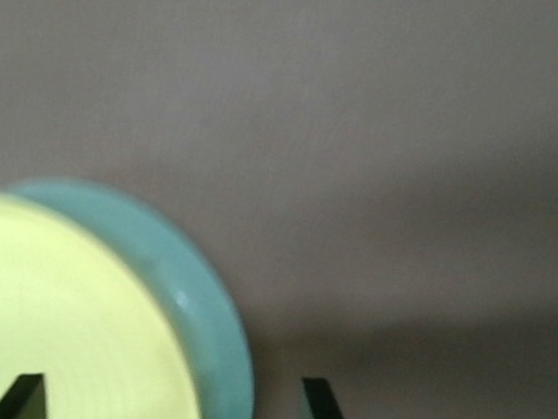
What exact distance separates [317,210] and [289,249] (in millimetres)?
20

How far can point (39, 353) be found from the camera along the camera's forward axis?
253 mm

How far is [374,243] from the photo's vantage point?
23.4 cm

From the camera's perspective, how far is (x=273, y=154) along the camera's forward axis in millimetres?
239

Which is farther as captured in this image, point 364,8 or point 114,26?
point 114,26

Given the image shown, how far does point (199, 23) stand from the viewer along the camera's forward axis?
238 millimetres

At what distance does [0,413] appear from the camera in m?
0.126

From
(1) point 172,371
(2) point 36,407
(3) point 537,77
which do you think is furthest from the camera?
(1) point 172,371

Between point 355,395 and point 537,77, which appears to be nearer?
point 537,77

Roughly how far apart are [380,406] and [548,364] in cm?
6.4

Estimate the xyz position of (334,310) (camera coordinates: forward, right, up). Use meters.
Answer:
(0.241, 0.022, -0.041)

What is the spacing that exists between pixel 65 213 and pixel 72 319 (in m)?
0.047

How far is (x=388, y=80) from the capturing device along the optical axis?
0.740ft

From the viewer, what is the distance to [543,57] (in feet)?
0.702

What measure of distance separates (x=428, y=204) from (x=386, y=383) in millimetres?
75

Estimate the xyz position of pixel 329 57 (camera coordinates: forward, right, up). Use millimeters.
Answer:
(229, 20, 60)

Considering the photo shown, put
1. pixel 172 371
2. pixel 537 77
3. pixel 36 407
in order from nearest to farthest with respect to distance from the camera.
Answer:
pixel 36 407 → pixel 537 77 → pixel 172 371

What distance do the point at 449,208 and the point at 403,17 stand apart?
0.244 feet

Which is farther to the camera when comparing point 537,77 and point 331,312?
point 331,312

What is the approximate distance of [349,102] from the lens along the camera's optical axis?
230 mm

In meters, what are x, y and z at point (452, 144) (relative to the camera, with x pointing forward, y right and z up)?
(0.224, 0.064, 0.025)

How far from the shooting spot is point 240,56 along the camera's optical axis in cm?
23.6
